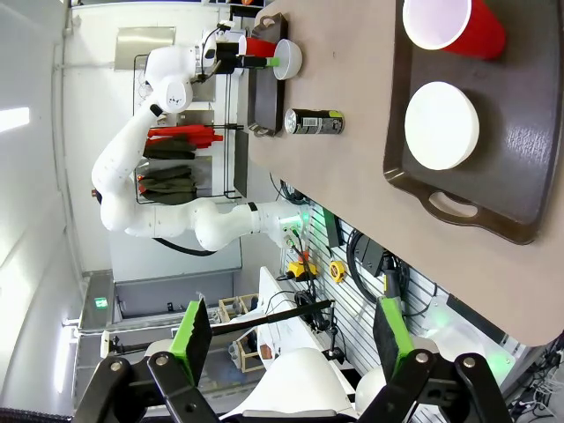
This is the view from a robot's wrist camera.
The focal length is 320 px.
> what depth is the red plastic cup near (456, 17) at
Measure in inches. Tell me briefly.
Estimated at 12.2 in.
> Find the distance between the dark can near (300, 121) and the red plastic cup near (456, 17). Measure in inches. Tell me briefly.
Close to 14.0 in.
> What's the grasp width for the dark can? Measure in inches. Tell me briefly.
About 1.9 in, judging by the image.
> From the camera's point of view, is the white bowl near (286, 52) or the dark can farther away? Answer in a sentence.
The white bowl sits farther back.
